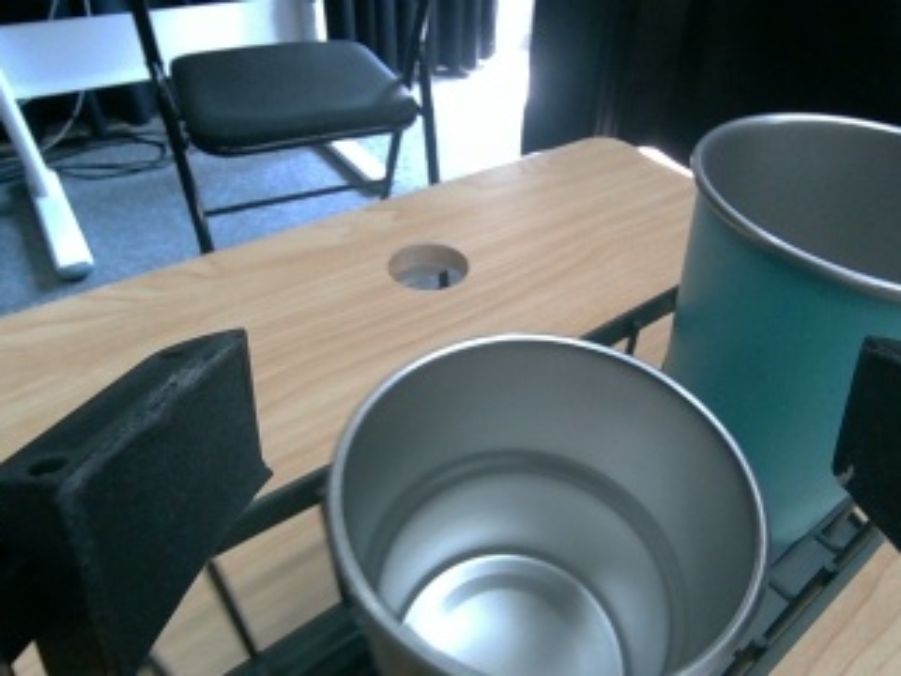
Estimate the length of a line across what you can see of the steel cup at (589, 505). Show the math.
Physical size: about 8.1 cm
Opposite edges: (325, 505), (761, 505)
Size in pixels = 761 - 325 = 436 px
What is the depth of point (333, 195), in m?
1.586
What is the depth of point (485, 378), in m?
0.143
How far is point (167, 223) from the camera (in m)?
1.482
